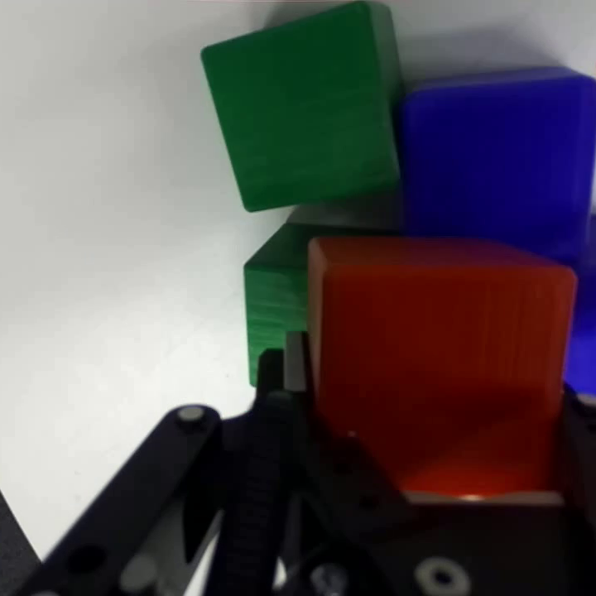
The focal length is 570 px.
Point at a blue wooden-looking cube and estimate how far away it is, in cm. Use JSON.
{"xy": [497, 127], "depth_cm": 14.7}
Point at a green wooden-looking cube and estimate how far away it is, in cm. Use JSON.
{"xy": [276, 267], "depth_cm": 18.5}
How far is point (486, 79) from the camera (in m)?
0.16
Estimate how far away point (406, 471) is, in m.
0.12
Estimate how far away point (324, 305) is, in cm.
11.7
